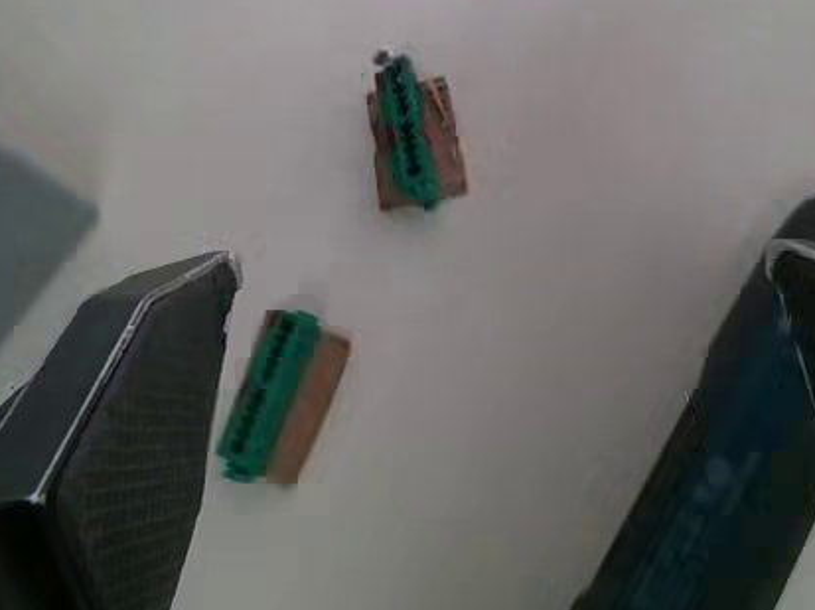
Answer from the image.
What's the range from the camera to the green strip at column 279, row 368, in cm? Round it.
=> Close to 19 cm.
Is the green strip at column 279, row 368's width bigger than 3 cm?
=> No.
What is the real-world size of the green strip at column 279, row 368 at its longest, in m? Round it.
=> My estimate is 0.04 m.
